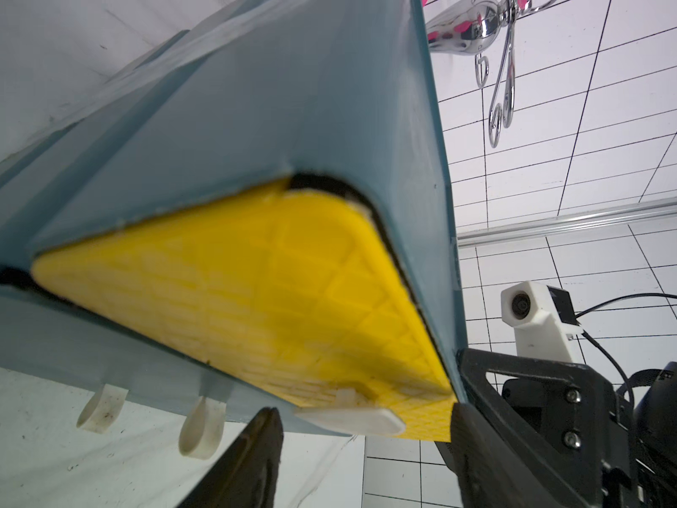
- How far from the camera would you say pixel 93,60 is? Reply in plain English.
- 22 cm from the camera.
- I'd like to know which is nearer the camera: pixel 144,420 or pixel 484,284. Reply in plain English.
- Going with pixel 144,420.
- How much further from the lens than pixel 345,64 is pixel 317,479? Reply in plain English.
- Roughly 35 cm farther from the camera.
- Guess how far pixel 118,47 is from the lens. Reply in plain English.
- It's about 24 cm away.
- Would you say pixel 641,63 lies more than 20 cm from where the camera is?
- yes
- Kindly provide the distance between pixel 641,63 and pixel 345,64. Reply in plain English.
- Just about 63 cm.
- Straight-line distance, pixel 484,284 to pixel 144,420? Reply in plain English.
- My estimate is 71 cm.
